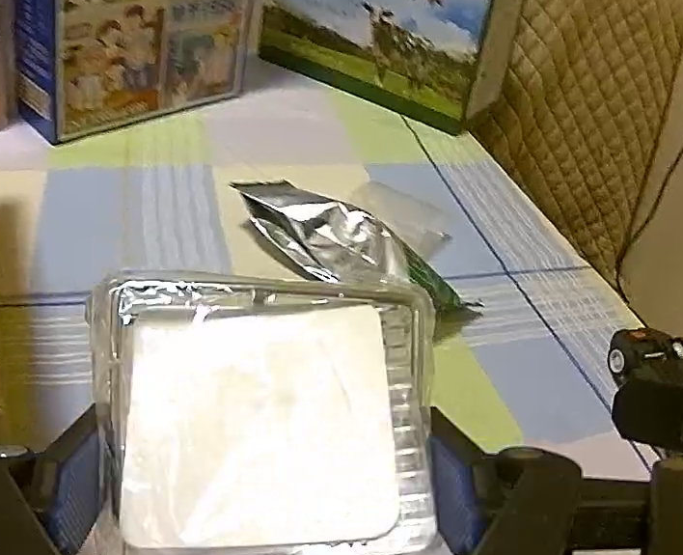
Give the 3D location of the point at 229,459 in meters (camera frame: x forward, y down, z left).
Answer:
(0.131, 0.034, 0.021)

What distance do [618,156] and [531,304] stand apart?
2.080ft

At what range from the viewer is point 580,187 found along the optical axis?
1.084m

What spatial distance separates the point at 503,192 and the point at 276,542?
60.4cm

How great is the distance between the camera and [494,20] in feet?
2.313

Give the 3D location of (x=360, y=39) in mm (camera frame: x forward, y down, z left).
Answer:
(767, -262, -24)

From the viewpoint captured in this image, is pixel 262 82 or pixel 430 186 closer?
pixel 430 186

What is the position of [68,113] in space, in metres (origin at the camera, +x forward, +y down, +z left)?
(0.606, -0.148, 0.244)

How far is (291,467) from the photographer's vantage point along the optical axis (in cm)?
13.2

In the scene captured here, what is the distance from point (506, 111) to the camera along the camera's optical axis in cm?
95.3

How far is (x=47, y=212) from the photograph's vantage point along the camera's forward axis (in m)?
0.538

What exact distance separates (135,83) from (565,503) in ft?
2.082

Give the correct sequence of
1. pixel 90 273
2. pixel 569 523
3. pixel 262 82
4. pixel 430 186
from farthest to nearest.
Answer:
1. pixel 262 82
2. pixel 430 186
3. pixel 90 273
4. pixel 569 523

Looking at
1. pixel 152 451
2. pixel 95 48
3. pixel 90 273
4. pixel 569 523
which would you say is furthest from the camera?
pixel 95 48

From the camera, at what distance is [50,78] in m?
0.576

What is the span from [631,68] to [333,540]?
41.03 inches

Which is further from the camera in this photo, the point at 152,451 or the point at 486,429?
the point at 486,429

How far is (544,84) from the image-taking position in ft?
3.134

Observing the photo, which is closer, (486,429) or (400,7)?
(486,429)

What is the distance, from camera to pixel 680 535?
75mm

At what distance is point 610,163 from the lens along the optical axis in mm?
1077

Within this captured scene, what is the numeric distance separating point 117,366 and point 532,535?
88 millimetres
